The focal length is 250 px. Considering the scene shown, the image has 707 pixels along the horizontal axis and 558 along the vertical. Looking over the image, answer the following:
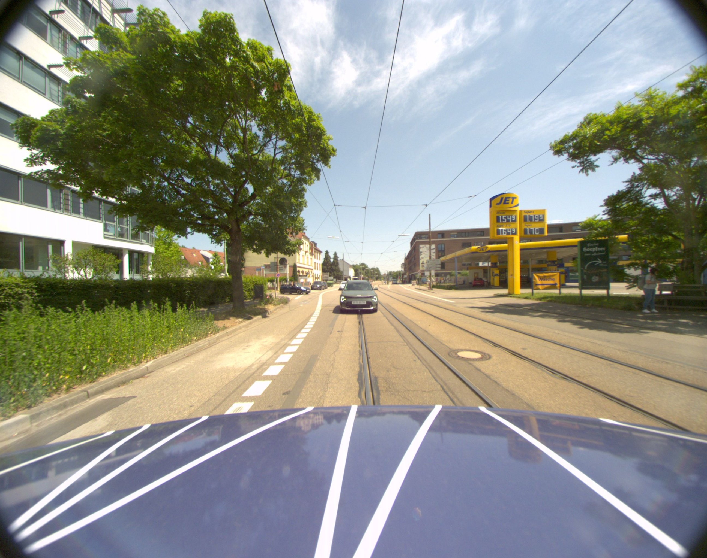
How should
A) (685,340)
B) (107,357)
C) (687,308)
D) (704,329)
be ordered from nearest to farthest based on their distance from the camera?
(107,357) < (685,340) < (704,329) < (687,308)

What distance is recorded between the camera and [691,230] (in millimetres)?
10130

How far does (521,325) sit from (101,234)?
24.2 m

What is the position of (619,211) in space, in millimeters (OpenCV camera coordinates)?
(14303, -3816, 13425)

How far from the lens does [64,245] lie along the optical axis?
14.3m

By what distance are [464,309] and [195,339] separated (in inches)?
485

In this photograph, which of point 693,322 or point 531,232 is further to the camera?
point 531,232

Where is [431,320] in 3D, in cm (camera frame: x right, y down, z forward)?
(304, 155, 990)

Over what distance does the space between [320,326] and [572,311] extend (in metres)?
11.7

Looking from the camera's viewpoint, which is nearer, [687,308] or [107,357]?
[107,357]

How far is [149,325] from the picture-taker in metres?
5.33

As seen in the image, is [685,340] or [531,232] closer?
[685,340]

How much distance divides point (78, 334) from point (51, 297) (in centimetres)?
486

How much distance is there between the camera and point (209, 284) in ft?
48.5

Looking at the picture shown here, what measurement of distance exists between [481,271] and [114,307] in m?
52.6

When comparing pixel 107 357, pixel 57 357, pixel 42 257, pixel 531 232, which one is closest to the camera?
pixel 57 357

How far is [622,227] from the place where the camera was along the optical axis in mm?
13980

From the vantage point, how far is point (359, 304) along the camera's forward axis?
477 inches

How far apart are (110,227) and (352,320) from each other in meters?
18.7

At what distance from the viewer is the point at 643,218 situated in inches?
491

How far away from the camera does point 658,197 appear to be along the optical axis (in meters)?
12.4

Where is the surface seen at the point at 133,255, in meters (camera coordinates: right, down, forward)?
(-17.40, -2.03, 19.51)

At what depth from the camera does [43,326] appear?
13.8 ft
